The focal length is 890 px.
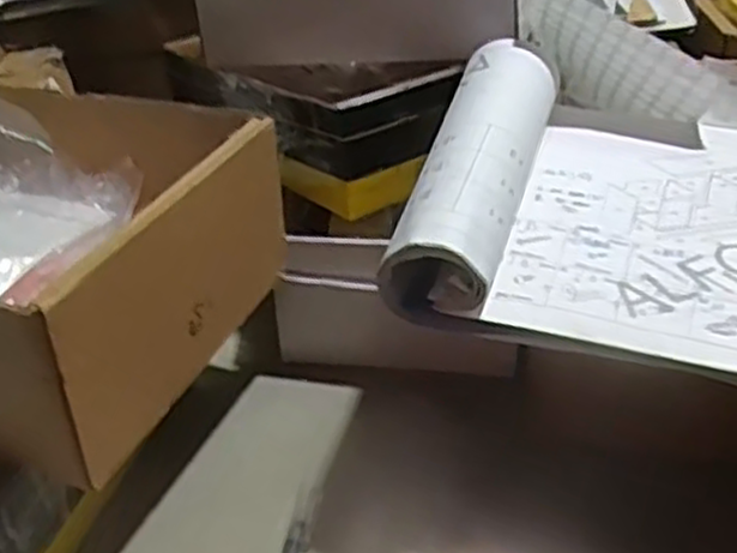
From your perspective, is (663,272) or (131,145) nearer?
(663,272)

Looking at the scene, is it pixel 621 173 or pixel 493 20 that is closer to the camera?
pixel 621 173

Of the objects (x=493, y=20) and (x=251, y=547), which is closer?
(x=251, y=547)

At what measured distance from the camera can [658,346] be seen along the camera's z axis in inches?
15.55

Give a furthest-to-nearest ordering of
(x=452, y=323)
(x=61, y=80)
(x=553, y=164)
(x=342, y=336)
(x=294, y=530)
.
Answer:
(x=61, y=80), (x=342, y=336), (x=553, y=164), (x=294, y=530), (x=452, y=323)

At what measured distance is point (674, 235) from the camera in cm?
45.9

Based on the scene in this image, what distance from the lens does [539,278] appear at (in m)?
0.430

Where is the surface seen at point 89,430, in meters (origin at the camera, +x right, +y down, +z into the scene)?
(-0.121, 0.067, 0.383)

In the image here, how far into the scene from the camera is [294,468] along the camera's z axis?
0.503 meters

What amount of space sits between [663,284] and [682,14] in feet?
1.605

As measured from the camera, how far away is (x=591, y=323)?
0.409 m

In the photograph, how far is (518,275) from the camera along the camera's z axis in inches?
17.05

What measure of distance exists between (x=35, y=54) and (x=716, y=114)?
51.7 cm

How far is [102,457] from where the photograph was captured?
395 millimetres

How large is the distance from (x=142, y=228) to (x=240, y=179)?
84 mm

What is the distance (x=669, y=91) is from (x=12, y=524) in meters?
0.434

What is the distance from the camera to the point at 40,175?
1.745 ft

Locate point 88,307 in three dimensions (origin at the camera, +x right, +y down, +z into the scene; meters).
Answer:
(-0.118, 0.013, 0.369)

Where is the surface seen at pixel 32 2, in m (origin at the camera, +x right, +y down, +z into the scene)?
(-0.270, -0.220, 0.698)

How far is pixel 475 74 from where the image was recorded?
0.525 meters

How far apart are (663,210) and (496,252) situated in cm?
11.8

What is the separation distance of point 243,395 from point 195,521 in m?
0.104

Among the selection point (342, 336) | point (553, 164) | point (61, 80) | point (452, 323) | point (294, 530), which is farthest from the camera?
point (61, 80)
